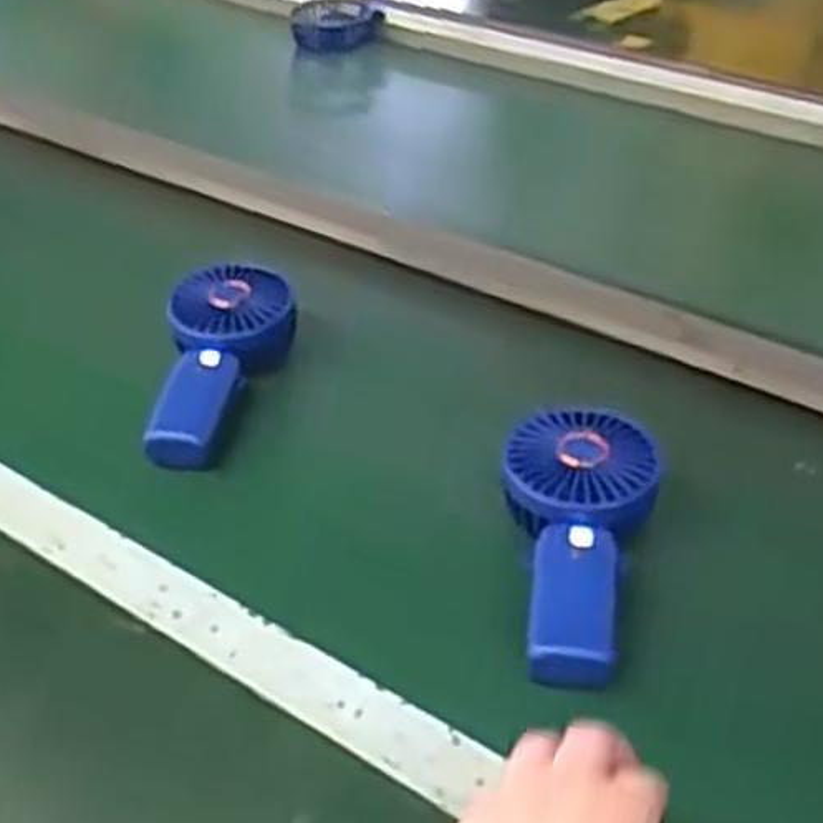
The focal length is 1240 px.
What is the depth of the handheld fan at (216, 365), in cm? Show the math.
Edges: (236, 262), (196, 470)
Real size ~ 14.0 cm
Size in pixels = sqrt((236 - 196)**2 + (470 - 262)**2) = 212 px
Distance = focal length * real size / size in pixels = 1240 * 14.0 / 212 = 81.9 cm
